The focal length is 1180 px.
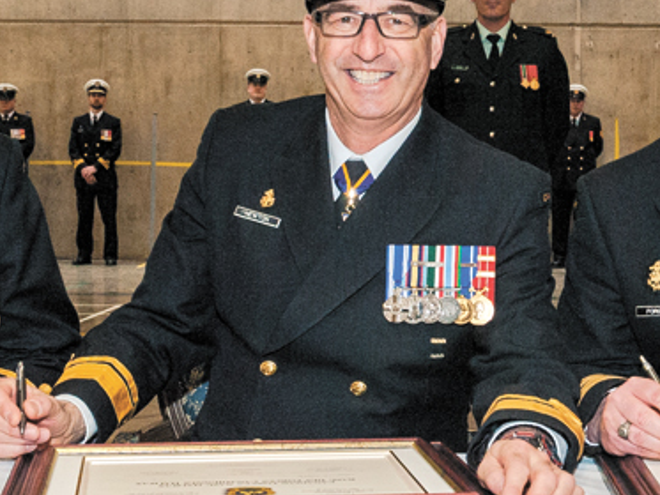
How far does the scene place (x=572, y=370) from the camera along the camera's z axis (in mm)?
1781

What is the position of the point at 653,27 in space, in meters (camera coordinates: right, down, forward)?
(3.28, -2.22, 12.04)

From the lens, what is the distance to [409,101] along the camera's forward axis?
6.47ft

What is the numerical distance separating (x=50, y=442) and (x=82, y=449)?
0.14m

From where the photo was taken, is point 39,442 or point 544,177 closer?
point 39,442

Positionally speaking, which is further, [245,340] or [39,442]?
[245,340]

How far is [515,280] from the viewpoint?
1925mm

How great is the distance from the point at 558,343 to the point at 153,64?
1087 cm

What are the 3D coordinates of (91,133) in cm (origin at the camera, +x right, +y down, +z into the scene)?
(-242, -115, 1204)

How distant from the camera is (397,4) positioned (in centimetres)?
190

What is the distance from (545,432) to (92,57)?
1134 centimetres

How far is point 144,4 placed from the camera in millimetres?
12140

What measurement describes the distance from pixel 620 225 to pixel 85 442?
956 millimetres

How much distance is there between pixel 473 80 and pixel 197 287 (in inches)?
198

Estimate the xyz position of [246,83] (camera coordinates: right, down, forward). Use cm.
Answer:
(-85, -166, 1216)

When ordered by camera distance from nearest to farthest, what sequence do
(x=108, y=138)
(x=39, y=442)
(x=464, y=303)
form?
(x=39, y=442), (x=464, y=303), (x=108, y=138)

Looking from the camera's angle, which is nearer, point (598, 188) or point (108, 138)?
point (598, 188)

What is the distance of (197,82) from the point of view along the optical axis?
1228 cm

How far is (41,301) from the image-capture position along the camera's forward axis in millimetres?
2140

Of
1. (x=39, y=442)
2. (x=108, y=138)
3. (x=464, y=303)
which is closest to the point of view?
(x=39, y=442)

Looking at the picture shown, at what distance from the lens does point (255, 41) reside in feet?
39.8

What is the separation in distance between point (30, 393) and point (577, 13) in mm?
11077

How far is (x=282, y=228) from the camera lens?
2.00 m
